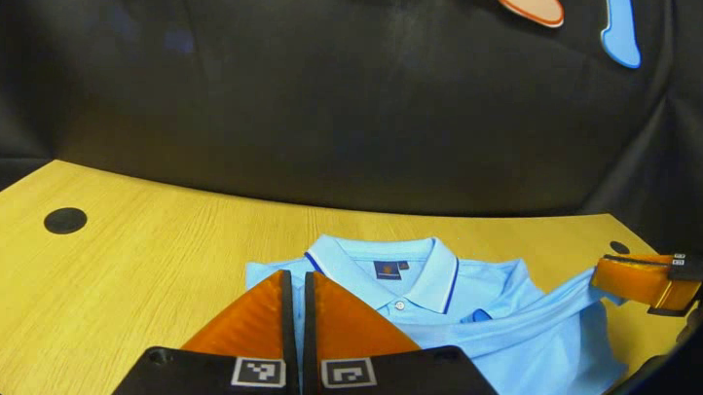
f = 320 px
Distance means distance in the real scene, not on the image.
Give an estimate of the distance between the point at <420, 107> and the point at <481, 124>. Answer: Close to 9.6 centimeters.
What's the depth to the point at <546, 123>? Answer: About 39.5 centimeters from the camera.
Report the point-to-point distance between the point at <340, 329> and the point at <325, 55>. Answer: Approximately 29.8 centimeters.
